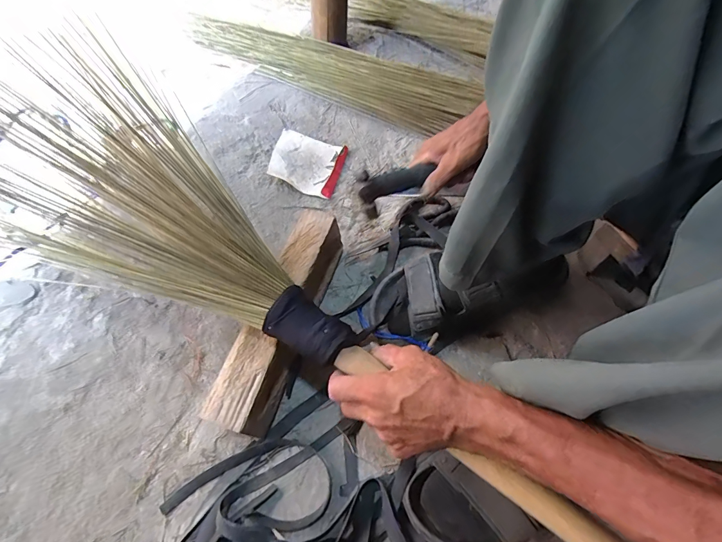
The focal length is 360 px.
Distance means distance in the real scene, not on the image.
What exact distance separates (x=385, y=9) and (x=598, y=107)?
84.4 cm

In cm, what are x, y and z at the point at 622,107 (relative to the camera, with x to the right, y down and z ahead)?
(14.4, -9.0, 20.1)

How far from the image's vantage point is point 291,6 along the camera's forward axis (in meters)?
0.916

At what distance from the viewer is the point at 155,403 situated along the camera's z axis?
0.486 m

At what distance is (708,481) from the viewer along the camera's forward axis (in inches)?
9.07

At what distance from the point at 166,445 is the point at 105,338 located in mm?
185

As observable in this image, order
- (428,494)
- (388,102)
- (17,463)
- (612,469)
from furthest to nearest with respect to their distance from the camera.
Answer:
(388,102) > (17,463) > (428,494) > (612,469)

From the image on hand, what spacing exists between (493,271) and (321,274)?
0.244m

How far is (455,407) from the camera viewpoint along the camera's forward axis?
0.314 m

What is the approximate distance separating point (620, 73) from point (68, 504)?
65.9 centimetres

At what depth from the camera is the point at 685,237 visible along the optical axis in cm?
20.5

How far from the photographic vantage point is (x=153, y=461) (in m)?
0.453

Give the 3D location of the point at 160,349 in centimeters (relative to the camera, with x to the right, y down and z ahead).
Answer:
(-28.8, 11.2, 52.3)

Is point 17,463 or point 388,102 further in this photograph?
point 388,102

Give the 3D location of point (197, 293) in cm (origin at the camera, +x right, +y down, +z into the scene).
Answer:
(-18.1, 2.5, 40.3)

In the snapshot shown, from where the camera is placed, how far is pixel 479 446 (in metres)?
0.315

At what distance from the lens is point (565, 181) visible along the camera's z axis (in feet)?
0.868

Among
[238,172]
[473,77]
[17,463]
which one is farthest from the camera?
[473,77]

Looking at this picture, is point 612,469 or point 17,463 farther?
point 17,463

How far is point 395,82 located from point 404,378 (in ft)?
2.182

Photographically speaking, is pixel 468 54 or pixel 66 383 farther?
pixel 468 54

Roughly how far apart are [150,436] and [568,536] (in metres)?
0.481

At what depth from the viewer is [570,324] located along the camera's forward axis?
1.663ft
